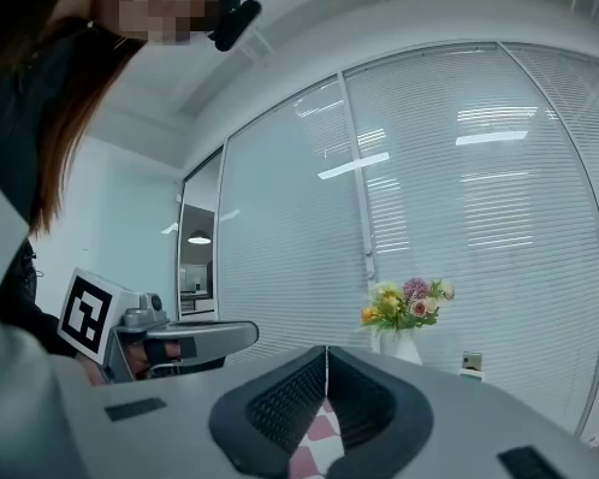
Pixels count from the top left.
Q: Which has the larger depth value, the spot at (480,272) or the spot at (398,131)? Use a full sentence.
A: Between the spot at (480,272) and the spot at (398,131), the greater distance from the camera belongs to the spot at (398,131).
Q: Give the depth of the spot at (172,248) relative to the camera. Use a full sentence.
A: From the lens, the spot at (172,248) is about 69.6 inches away.
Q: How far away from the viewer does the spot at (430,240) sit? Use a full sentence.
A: In camera coordinates, the spot at (430,240) has a depth of 22.4 inches.
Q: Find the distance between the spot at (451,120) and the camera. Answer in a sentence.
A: The camera's distance to the spot at (451,120) comes out to 22.3 inches.
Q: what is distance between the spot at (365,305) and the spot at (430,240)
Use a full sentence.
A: The spot at (365,305) and the spot at (430,240) are 14.3 inches apart.
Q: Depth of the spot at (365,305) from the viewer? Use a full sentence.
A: Measured from the camera, the spot at (365,305) is 26.6 inches away.
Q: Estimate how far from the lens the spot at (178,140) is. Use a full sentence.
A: From the viewpoint of this photo, the spot at (178,140) is 80.9 inches away.
